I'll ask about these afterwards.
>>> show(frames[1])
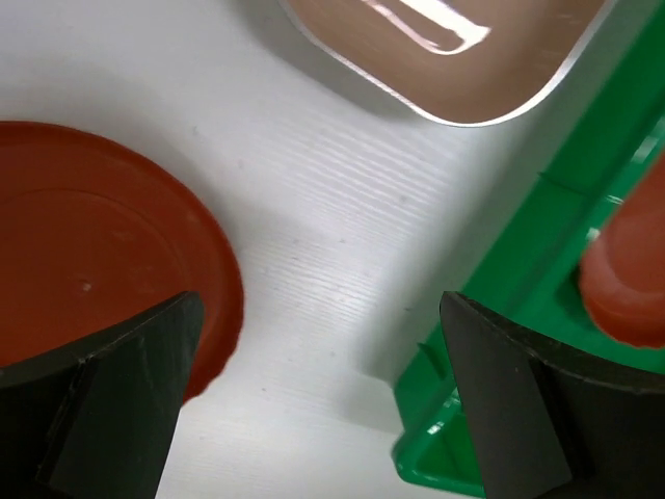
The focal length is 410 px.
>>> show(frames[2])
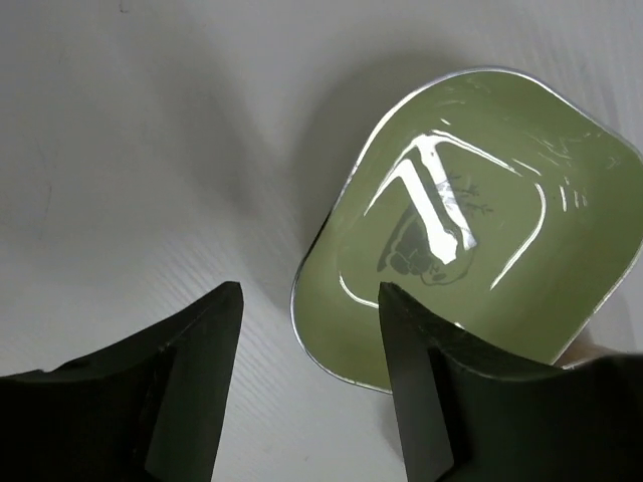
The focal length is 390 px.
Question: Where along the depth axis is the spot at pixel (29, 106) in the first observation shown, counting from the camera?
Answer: approx. 17.8 cm

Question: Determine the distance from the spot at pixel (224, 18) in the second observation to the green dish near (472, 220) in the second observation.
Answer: approx. 13.9 cm

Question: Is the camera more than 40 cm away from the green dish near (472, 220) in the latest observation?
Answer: no

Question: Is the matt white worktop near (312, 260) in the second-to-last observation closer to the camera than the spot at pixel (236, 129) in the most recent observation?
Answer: no

